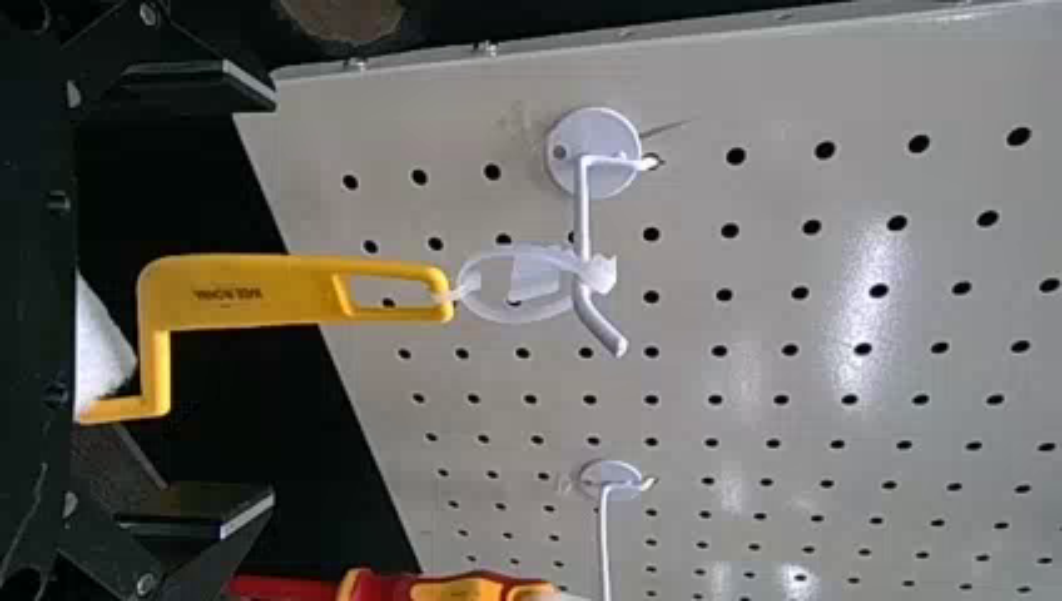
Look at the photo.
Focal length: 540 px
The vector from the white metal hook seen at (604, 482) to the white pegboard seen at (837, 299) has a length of 14.9 centimetres.
